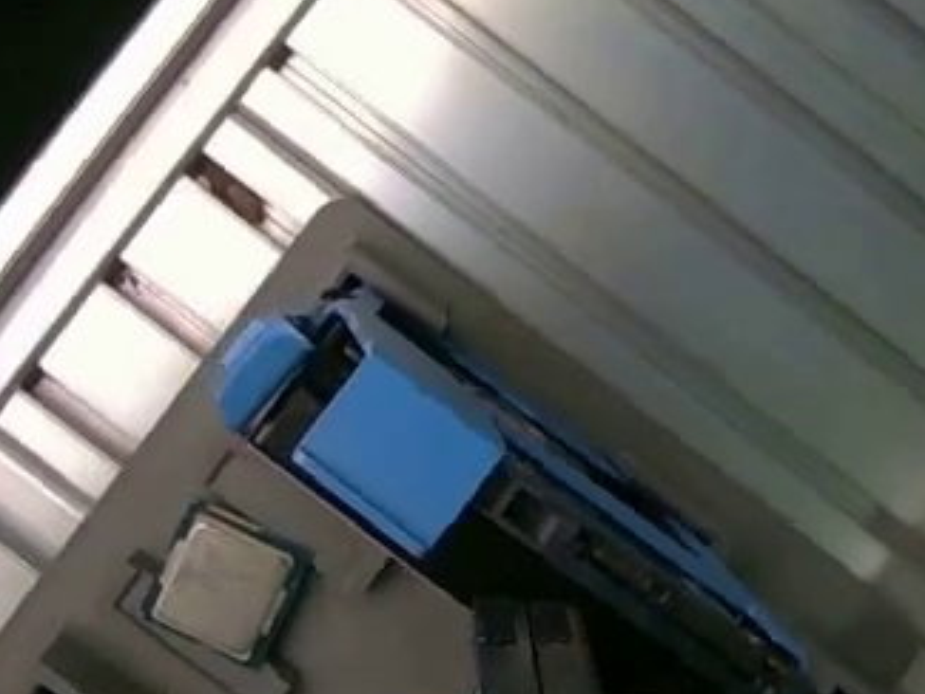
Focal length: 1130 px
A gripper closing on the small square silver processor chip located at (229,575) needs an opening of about 3.5 centimeters.
